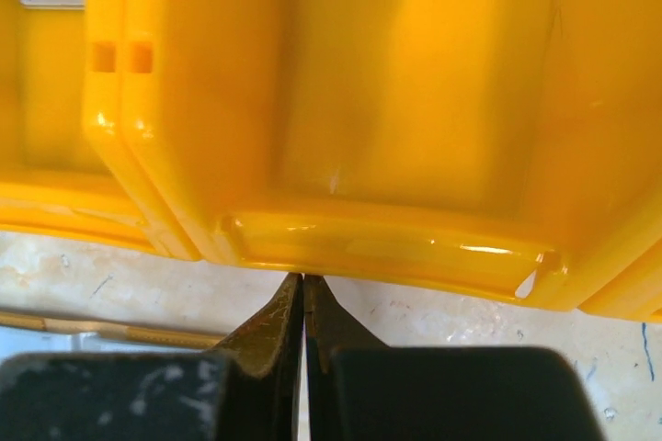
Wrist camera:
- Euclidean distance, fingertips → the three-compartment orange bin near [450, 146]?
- about 73 millimetres
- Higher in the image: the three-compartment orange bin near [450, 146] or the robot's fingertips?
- the three-compartment orange bin near [450, 146]
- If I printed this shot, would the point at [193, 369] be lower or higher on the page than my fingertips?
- lower
